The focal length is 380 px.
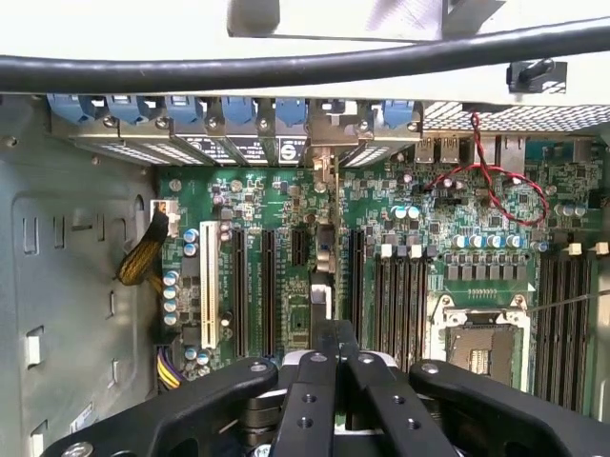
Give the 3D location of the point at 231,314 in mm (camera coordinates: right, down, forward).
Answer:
(-51, 57, 262)

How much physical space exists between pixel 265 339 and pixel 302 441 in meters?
0.199

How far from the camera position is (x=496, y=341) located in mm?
276

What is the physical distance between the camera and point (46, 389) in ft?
0.486

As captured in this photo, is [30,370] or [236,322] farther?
[236,322]

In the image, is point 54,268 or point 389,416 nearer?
point 389,416

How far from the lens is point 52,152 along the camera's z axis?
0.488 feet

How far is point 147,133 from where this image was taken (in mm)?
148

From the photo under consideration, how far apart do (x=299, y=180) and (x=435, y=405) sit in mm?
186

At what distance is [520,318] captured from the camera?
27.4 cm

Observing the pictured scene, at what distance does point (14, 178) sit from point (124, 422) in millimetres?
99

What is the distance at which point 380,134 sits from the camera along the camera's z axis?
6.05 inches

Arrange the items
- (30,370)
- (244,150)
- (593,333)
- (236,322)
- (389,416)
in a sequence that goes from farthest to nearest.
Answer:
(593,333), (236,322), (244,150), (30,370), (389,416)

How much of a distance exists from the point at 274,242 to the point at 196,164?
0.073 meters

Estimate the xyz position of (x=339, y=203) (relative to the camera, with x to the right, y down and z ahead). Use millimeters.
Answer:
(25, -21, 265)

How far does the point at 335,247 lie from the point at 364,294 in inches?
3.16

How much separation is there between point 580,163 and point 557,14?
4.65 inches

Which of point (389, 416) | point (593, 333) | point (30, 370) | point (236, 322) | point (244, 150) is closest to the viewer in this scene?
point (389, 416)

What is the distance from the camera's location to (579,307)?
0.279 meters

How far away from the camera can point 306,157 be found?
214 millimetres

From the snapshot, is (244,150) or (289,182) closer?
(244,150)

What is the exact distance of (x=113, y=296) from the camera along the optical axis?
0.207 metres

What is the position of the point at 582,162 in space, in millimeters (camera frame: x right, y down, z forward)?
(205, -52, 273)
